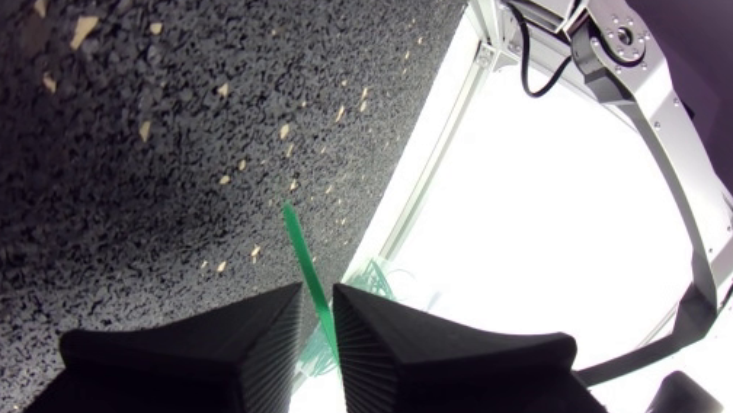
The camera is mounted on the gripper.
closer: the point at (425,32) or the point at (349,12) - the point at (349,12)
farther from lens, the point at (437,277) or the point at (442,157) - the point at (437,277)
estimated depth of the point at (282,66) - 87 millimeters
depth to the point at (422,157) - 548 millimeters
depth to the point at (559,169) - 596 millimeters
